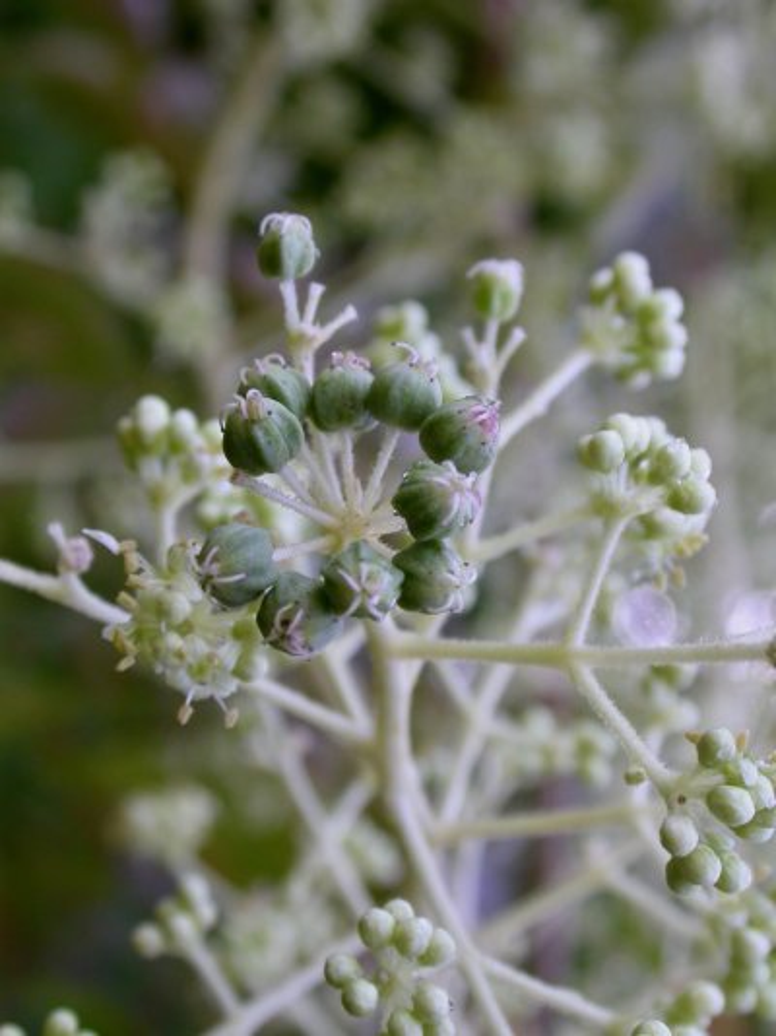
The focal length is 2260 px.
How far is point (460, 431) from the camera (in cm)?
9.8
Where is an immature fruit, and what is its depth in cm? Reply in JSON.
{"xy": [260, 435], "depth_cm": 9.7}
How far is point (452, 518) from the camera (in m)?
0.097
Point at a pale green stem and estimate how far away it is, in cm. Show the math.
Location: (581, 652)
Edges: (390, 648), (767, 656)
Span in pixels = √((767 − 390)² + (656 − 648)²) = 377 px
True span ≈ 1.7 cm
Depth = focal length × true span ÷ span in pixels = 2260 × 1.7 ÷ 377 = 10.2 cm
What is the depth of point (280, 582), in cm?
9.8
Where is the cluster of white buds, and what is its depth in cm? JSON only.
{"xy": [185, 631], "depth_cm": 10.3}
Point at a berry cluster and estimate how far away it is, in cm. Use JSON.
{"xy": [650, 482], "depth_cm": 10.8}
